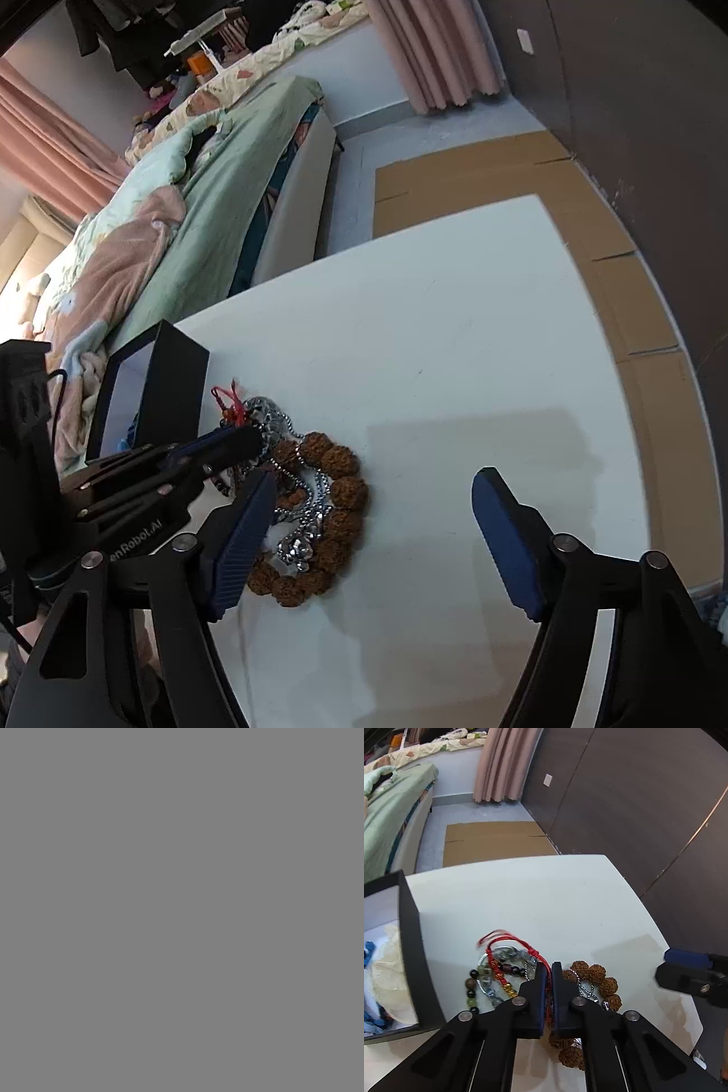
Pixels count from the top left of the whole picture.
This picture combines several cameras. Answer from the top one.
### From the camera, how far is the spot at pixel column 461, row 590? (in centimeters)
About 12.7 cm

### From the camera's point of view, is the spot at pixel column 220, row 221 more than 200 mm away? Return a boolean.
True

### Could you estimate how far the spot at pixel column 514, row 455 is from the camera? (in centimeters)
About 14.6 cm

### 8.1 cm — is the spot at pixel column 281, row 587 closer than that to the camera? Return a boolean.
False

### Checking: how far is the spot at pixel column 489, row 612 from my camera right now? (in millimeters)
About 116 mm

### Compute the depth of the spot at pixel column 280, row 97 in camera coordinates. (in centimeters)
About 87.2 cm

